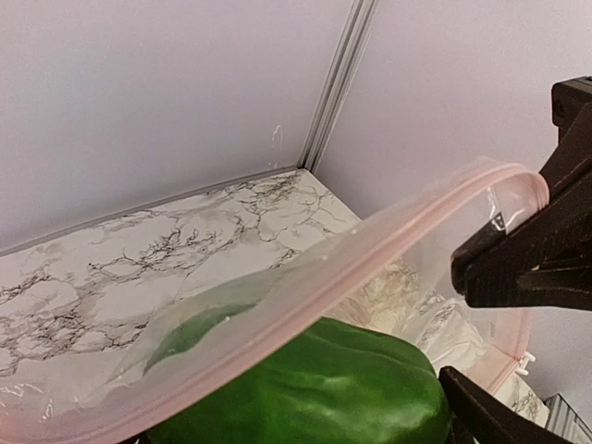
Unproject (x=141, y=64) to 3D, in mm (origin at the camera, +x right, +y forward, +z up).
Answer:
(-208, 332, 213)

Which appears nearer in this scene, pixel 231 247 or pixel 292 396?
pixel 292 396

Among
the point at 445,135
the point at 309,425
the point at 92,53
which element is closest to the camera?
the point at 309,425

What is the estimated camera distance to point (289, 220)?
0.535 metres

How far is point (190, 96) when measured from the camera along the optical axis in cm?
41.4

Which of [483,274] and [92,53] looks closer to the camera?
[483,274]

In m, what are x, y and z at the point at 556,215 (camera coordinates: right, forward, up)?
(0.066, 0.063, 0.003)

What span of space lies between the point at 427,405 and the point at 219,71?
474 mm

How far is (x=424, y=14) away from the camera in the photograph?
41.1 cm

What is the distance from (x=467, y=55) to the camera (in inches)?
15.39

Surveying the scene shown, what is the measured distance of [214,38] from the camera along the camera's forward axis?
14.65 inches

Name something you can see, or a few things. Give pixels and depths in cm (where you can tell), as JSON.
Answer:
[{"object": "zipper", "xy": [326, 295]}, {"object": "dark green pepper", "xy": [315, 388], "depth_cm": 6.8}]

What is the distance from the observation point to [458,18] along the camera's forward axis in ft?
1.228

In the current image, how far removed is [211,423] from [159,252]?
0.388 metres

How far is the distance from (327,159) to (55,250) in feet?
1.805

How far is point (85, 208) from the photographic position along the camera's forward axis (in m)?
0.404

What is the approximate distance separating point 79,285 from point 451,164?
58.7 centimetres

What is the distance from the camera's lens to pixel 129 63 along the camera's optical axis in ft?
1.046
